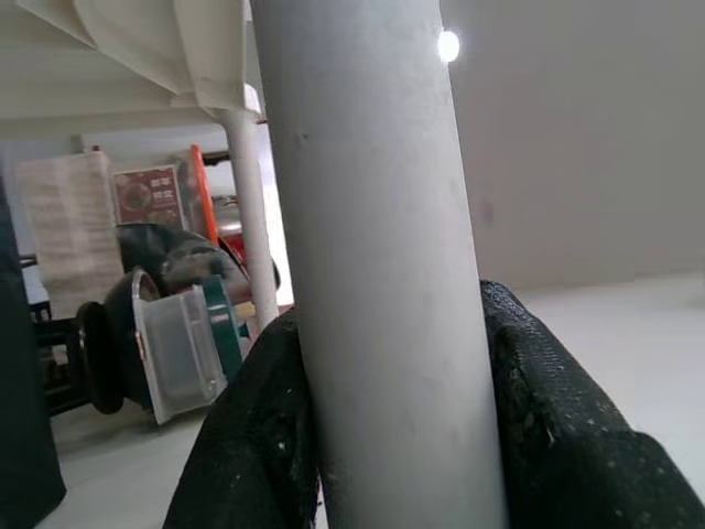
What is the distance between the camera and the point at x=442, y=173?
About 6.3 centimetres from the camera.
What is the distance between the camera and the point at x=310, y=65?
About 6.1 centimetres from the camera.
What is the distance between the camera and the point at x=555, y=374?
About 6.1 centimetres from the camera.
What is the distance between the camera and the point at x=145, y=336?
About 86.0 centimetres from the camera.
